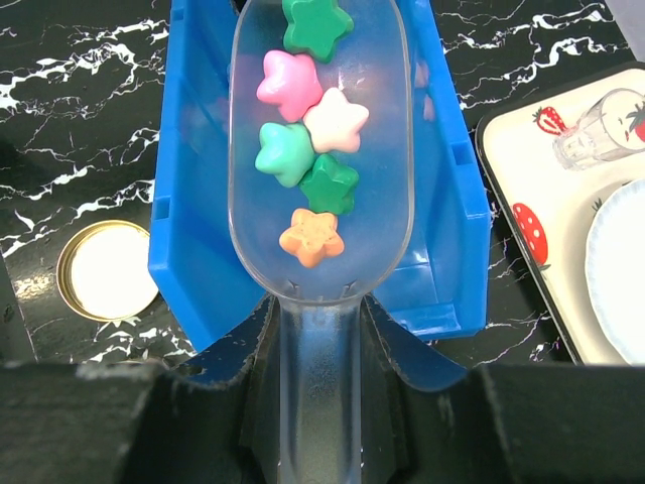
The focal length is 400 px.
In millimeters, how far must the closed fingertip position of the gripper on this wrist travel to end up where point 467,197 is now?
74

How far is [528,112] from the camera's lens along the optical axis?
424 mm

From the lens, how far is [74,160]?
1.155 feet

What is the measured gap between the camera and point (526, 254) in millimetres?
389

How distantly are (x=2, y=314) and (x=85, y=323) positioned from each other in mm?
66

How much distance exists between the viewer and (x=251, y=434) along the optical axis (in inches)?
2.67

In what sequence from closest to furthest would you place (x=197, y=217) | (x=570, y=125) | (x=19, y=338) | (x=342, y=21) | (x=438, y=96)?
1. (x=342, y=21)
2. (x=438, y=96)
3. (x=197, y=217)
4. (x=19, y=338)
5. (x=570, y=125)

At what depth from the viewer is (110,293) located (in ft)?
1.104

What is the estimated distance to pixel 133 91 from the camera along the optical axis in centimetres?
37.1

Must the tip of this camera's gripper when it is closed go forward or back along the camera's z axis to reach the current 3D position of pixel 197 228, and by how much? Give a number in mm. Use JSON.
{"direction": "forward", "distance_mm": 61}

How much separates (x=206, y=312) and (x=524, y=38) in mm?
470

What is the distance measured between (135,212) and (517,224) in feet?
1.194

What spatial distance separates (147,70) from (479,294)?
0.366 meters

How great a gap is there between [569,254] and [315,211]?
0.366m

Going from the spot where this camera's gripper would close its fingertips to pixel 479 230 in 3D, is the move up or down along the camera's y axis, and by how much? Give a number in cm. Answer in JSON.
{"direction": "up", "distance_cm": 2.6}

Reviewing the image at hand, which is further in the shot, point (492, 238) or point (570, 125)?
point (570, 125)

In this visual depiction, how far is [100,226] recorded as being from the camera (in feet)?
1.123

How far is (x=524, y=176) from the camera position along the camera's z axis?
0.413 meters

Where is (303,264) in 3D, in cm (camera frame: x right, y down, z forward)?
(-0.8, 0.6, 13.5)

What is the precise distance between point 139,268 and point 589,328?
1.413 ft

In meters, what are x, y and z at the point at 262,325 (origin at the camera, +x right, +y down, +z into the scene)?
(-0.017, 0.021, 0.106)

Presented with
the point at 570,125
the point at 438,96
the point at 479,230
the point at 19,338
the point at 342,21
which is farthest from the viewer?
the point at 570,125

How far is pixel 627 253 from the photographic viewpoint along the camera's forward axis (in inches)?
15.38

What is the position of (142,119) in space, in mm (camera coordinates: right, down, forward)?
(-173, -119, 368)

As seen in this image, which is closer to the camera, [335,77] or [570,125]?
[335,77]

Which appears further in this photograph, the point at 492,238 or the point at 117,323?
the point at 492,238

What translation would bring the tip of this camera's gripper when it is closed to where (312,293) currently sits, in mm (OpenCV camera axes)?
(-3, -4, -21)
